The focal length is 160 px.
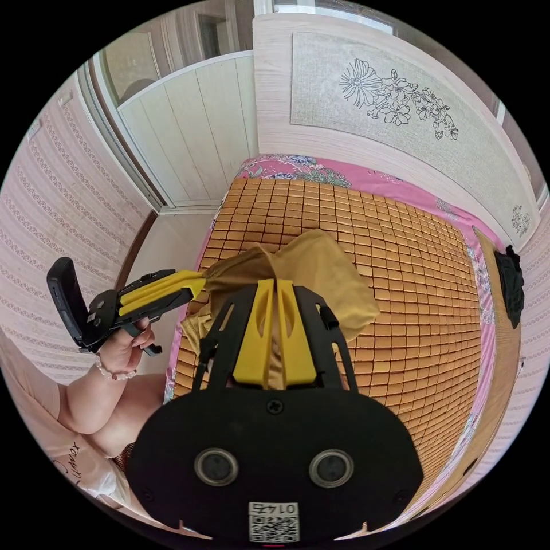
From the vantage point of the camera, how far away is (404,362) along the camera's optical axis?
238 mm

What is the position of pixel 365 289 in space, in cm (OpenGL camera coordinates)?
(16.6, -1.7, -27.5)

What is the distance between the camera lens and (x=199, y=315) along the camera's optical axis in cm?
26.6

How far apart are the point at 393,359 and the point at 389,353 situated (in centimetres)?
1.8

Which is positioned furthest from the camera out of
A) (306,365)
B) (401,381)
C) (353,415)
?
(401,381)

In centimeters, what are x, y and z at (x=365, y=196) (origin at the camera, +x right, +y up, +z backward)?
(25.5, 23.9, -38.5)

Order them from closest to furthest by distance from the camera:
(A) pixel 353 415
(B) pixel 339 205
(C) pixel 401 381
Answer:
(A) pixel 353 415 → (C) pixel 401 381 → (B) pixel 339 205

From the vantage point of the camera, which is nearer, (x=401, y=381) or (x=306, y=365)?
(x=306, y=365)

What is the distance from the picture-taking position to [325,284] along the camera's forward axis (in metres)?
0.270

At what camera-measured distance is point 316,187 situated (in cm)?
39.6

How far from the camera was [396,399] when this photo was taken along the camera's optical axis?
213 millimetres

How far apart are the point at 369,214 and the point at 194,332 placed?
0.485 metres

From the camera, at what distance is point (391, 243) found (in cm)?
32.9

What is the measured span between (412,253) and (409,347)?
231mm

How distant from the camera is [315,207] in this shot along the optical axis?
0.368 m

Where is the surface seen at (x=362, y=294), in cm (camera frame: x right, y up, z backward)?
(15.8, -2.7, -27.1)

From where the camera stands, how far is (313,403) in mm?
44

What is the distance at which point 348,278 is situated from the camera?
28.0cm

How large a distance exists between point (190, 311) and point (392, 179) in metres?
0.741

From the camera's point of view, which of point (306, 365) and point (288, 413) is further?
point (306, 365)

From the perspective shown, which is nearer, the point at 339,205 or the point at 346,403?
the point at 346,403

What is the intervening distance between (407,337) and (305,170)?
52.8 cm

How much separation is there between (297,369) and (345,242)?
0.327 metres
